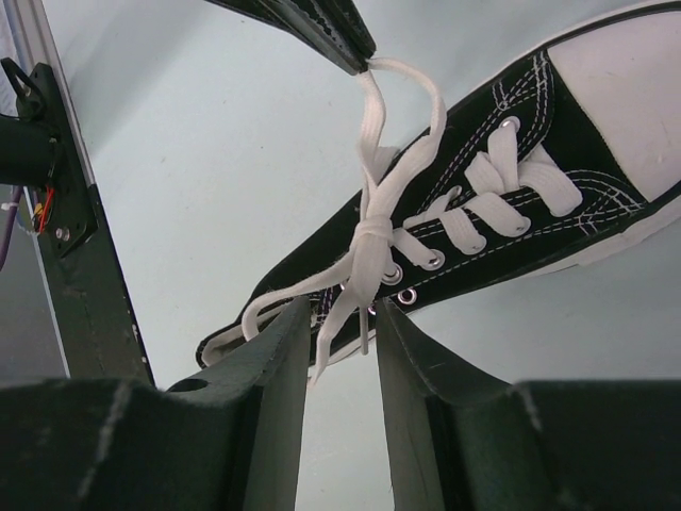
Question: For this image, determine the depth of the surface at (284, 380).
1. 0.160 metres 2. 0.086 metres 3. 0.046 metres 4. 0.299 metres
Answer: 2.

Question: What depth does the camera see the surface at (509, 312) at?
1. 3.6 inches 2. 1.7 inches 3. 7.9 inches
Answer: 3.

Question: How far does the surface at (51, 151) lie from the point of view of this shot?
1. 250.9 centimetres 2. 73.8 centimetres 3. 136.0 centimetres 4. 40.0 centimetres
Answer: 4.

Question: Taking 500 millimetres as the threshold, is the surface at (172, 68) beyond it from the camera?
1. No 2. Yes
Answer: 1.

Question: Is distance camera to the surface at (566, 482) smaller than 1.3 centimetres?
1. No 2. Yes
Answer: 1.

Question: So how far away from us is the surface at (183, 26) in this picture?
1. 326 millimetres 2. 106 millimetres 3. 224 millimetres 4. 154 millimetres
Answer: 1.

